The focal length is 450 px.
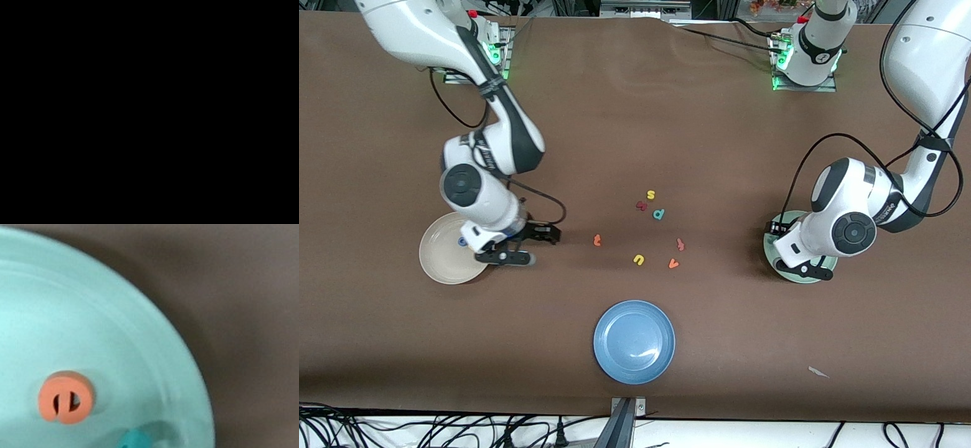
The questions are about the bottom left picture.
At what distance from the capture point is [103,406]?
0.211m

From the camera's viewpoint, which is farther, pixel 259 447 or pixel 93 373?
pixel 259 447

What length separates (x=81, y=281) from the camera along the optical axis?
0.597ft

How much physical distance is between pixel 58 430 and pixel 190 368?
0.252 feet

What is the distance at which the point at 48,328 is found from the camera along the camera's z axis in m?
0.199

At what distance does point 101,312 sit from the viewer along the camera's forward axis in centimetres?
19.1

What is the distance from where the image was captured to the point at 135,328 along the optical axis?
18.8cm

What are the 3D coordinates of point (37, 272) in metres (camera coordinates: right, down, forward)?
(-0.046, -0.026, 0.185)

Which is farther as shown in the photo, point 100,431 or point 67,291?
point 100,431

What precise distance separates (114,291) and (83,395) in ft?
0.183

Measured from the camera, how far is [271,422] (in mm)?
225

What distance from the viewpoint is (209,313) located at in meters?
0.206

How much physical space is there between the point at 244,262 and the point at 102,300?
6.6 centimetres

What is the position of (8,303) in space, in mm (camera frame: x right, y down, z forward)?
(-62, -14, 195)

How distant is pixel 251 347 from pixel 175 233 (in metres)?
0.064

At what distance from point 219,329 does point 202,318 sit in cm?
1.0

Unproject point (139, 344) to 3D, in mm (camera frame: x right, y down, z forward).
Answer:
(-4, 4, 193)

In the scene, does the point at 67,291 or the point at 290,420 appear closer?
the point at 67,291

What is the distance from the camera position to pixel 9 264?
0.604ft

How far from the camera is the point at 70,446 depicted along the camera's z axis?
21.8 centimetres

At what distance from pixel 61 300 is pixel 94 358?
30 mm
